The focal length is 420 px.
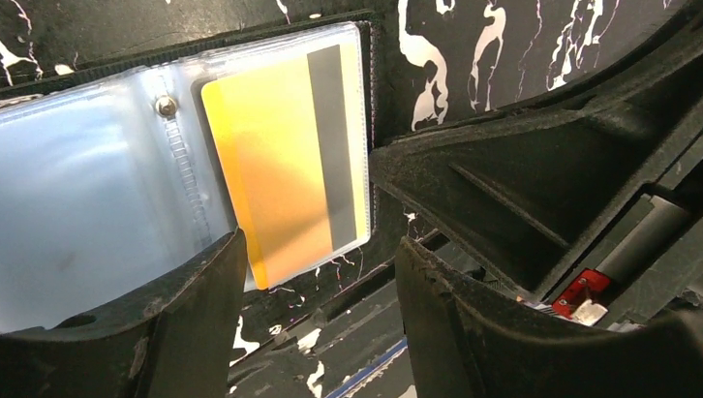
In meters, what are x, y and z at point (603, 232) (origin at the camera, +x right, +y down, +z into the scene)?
(0.076, 0.010, 0.131)

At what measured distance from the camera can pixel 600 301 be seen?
13.4cm

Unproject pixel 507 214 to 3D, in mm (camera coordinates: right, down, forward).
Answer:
(55, 5, 152)

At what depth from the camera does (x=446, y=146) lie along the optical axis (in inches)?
6.03

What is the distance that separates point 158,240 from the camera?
131 millimetres

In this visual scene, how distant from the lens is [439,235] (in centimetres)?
24.9

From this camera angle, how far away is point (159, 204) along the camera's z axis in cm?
12.6

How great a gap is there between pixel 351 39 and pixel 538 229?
0.301 feet

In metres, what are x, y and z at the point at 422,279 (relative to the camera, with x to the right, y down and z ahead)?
(0.018, 0.020, 0.108)

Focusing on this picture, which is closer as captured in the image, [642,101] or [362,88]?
[642,101]

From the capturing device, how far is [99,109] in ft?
0.348

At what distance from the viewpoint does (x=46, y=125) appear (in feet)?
0.329

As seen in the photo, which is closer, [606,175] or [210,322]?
[210,322]

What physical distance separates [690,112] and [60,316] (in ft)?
0.598

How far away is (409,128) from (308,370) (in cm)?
14.6

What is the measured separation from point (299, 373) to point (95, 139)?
0.174m

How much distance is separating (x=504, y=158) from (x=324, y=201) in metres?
0.068

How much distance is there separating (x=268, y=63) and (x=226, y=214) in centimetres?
5.3

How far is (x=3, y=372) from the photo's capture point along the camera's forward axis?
4.0 centimetres

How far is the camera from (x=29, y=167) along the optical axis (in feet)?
0.330

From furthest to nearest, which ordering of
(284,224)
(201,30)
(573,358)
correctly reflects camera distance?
(284,224), (201,30), (573,358)

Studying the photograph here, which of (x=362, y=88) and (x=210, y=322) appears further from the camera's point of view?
(x=362, y=88)

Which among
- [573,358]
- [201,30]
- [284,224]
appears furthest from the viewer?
[284,224]
